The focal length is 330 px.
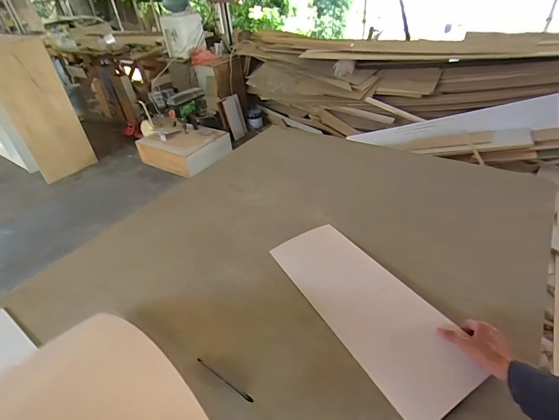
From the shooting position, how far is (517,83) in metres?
1.96

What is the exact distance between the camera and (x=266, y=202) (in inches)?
44.46

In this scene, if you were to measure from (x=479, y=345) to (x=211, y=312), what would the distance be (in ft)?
1.88

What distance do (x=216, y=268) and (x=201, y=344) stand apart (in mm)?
217

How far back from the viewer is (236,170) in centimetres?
122.9

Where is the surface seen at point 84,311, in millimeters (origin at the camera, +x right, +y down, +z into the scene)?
(-506, 263, 845)

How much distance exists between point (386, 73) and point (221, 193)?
5.873 feet

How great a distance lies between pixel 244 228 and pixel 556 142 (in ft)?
5.63

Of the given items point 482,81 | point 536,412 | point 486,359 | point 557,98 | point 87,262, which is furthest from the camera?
point 482,81

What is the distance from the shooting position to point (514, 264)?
2.847 feet

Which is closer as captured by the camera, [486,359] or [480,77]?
[486,359]

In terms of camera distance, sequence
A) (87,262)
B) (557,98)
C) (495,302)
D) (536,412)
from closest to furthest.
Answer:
1. (536,412)
2. (495,302)
3. (87,262)
4. (557,98)

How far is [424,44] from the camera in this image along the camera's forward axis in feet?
7.82

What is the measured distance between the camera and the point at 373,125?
8.877 ft

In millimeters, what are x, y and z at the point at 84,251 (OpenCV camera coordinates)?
(-551, 118, 917)

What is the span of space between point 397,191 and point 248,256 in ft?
1.89

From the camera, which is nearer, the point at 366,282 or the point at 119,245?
the point at 366,282

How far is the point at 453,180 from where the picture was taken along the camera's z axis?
110.4 cm

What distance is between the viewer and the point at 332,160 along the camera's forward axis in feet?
4.19

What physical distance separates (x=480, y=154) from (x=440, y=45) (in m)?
1.00

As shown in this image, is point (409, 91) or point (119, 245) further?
point (409, 91)

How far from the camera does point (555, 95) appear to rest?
1.76 m

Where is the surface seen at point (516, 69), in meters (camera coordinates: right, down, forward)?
(1.465, -0.872, 2.013)
